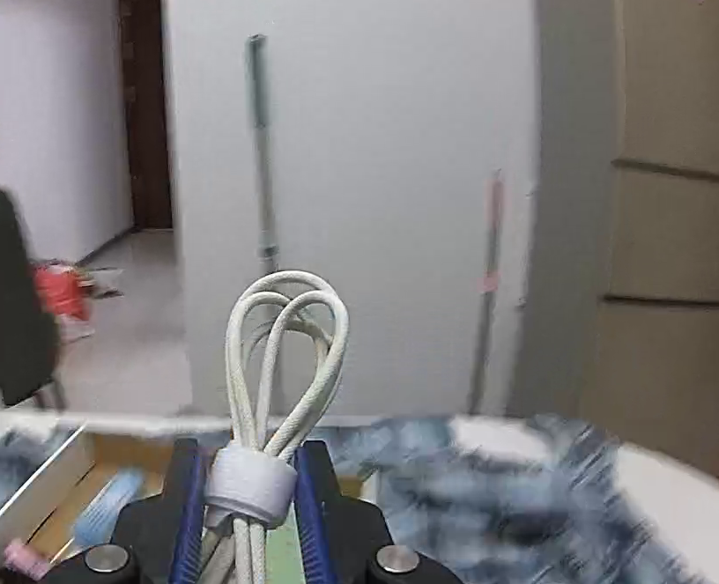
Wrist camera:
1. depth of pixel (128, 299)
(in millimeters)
About 2767 mm.
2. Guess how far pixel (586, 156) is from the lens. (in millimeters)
1008 mm, roughly.
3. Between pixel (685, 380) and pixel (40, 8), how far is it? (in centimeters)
That's roughly 341.2 cm.
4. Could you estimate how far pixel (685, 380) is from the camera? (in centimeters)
It's about 100.6 cm away.
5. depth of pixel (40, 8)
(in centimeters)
Roughly 243.0 cm.
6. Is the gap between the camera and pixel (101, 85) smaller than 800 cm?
yes
